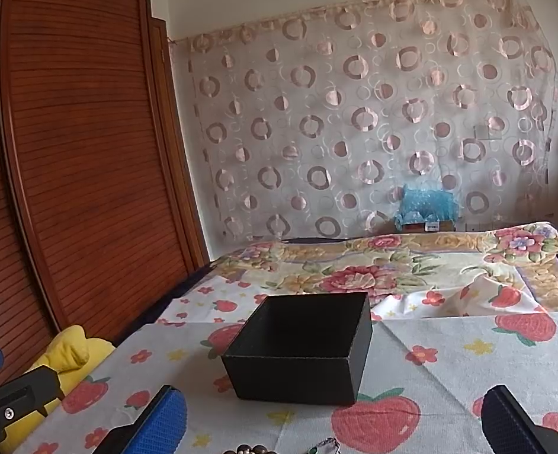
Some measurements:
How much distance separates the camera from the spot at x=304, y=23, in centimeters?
About 199.4 centimeters.
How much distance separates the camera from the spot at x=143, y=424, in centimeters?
About 8.6 centimeters.
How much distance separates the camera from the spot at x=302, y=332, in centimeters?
About 43.1 centimeters.
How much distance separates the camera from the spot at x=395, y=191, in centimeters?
About 211.2 centimeters.
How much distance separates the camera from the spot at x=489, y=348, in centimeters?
About 32.2 centimeters.
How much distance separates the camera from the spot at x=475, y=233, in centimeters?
About 132.5 centimeters.
